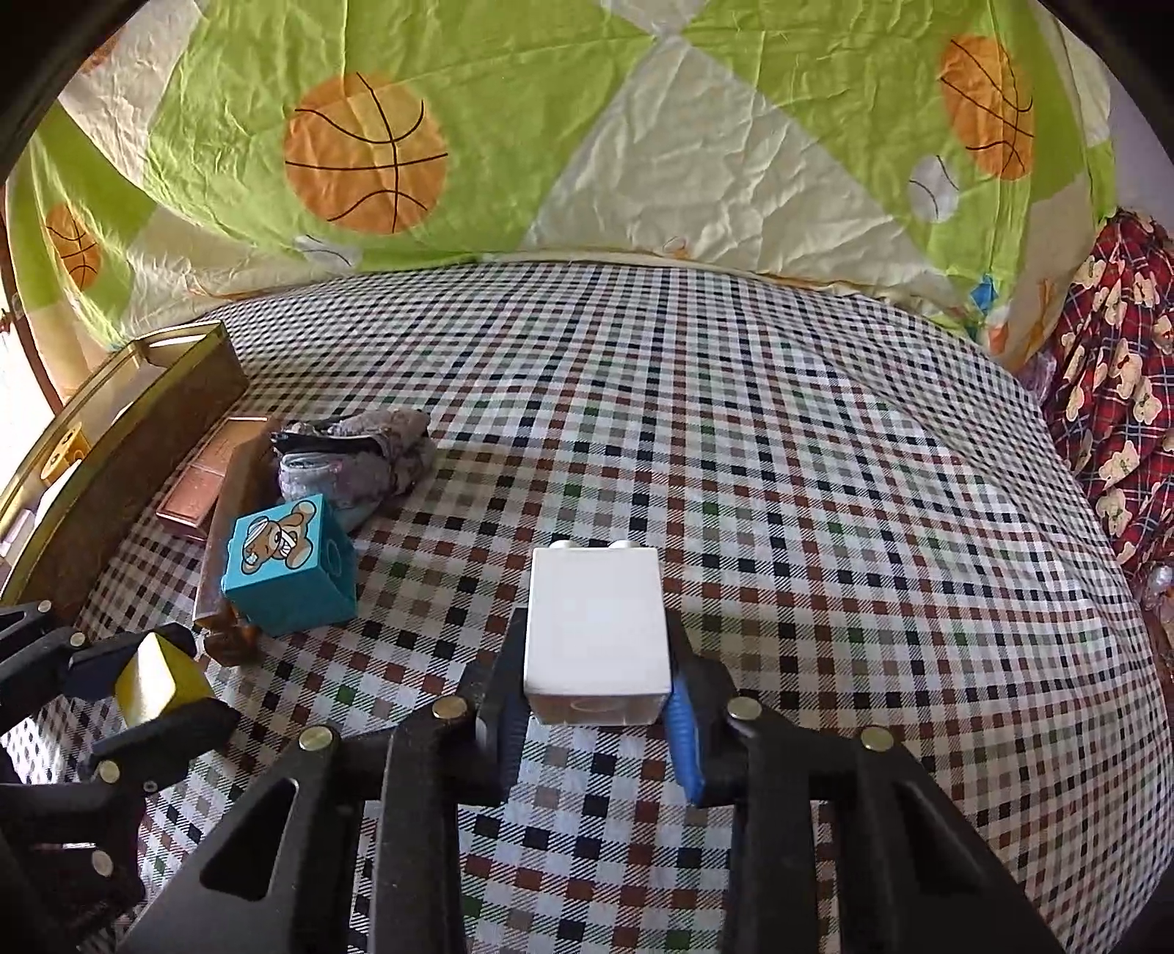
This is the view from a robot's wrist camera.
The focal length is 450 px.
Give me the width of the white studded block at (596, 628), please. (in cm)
roughly 3.1 cm
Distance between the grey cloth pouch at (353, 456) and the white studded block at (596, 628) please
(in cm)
roughly 10.9 cm
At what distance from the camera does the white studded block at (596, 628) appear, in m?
roughly 0.097 m
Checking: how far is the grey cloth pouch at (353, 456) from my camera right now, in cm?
roughly 14.5 cm
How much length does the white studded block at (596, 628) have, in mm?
roughly 43 mm
